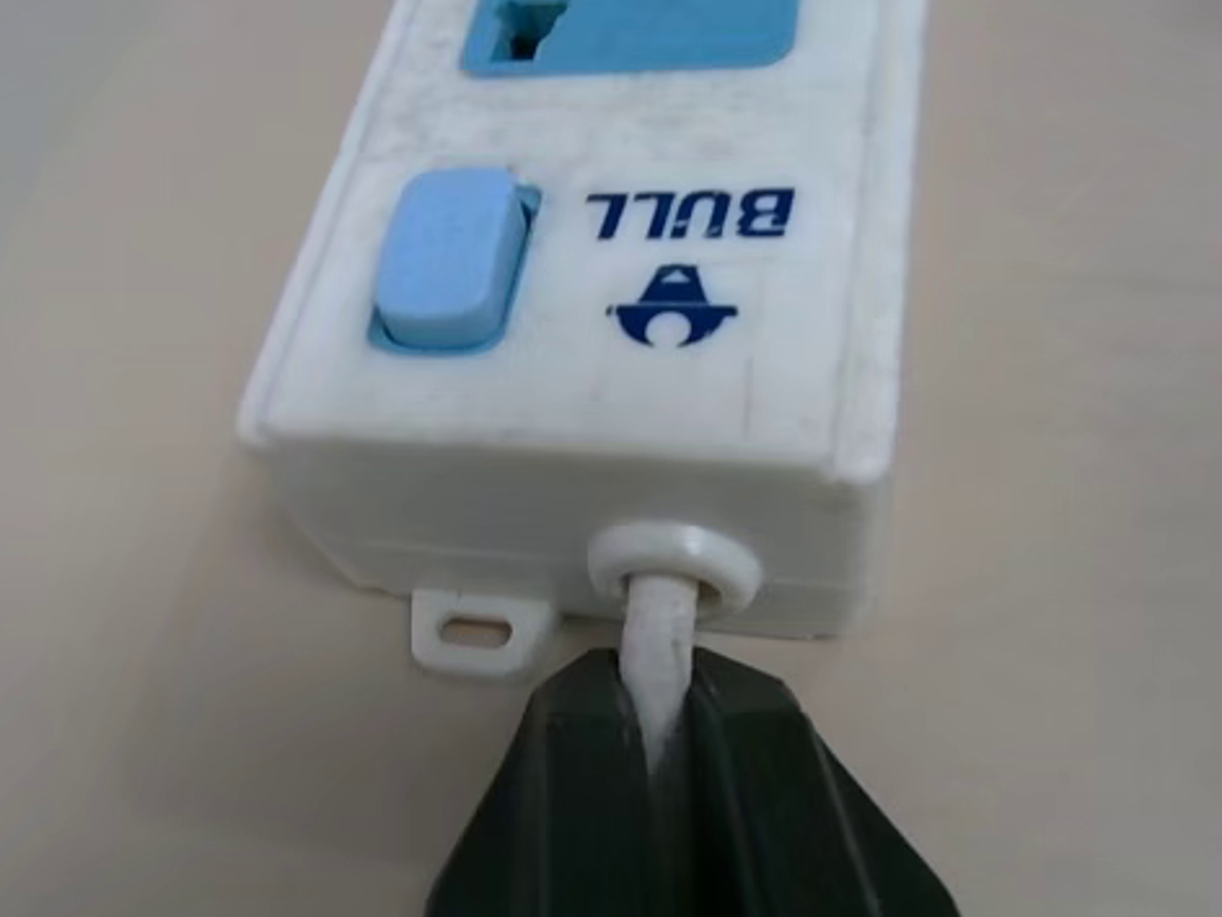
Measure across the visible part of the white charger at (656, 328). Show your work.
Actual span ≈ 5.8 cm
Endpoints: (283, 302), (900, 345)
Span in the image = √((900 − 283)² + (345 − 302)²) = 618 px
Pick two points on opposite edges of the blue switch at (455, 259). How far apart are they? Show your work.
Actual span ≈ 1.3 cm
Endpoints: (383, 245), (515, 271)
Span in the image = √((515 − 383)² + (271 − 245)²) = 135 px
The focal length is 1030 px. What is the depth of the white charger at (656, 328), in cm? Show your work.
Depth = focal length × actual span / span in the image = 1030 × 5.8 / 618 = 9.7 cm
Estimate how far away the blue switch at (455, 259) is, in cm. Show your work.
Depth = focal length × actual span / span in the image = 1030 × 1.3 / 135 = 9.9 cm
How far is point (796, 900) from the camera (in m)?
0.063
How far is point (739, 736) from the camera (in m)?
0.078
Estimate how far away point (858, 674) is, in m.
0.106
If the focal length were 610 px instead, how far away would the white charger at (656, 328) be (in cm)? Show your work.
Depth = focal length × actual span / span in the image = 610 × 5.8 / 618 = 5.7 cm
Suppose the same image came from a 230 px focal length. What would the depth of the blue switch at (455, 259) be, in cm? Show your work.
Depth = focal length × actual span / span in the image = 230 × 1.3 / 135 = 2.2 cm
